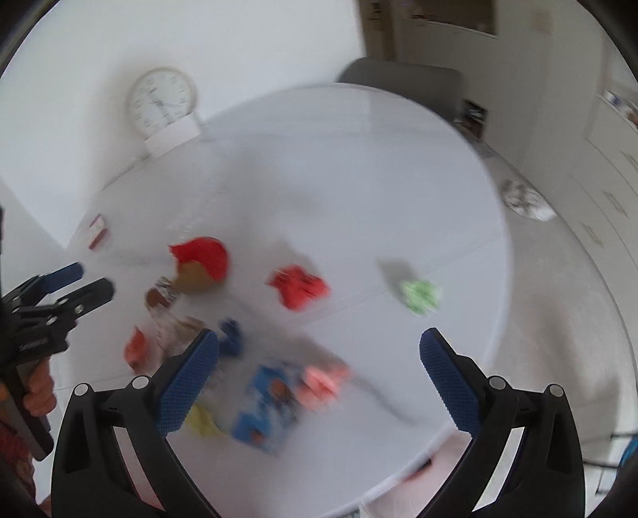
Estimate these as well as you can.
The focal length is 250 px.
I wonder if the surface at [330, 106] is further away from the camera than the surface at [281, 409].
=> yes
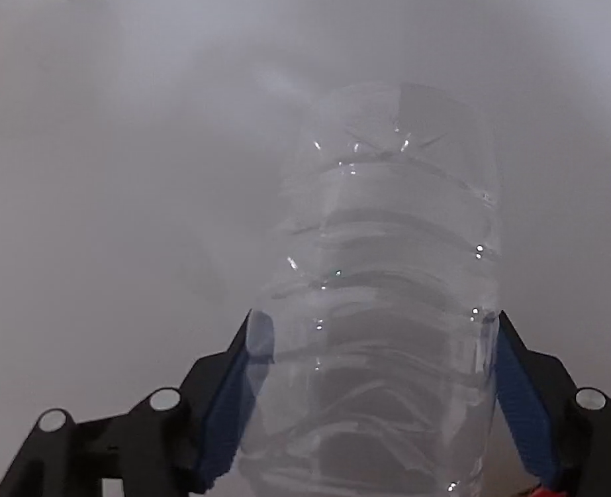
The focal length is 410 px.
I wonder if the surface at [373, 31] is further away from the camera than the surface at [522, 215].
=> yes
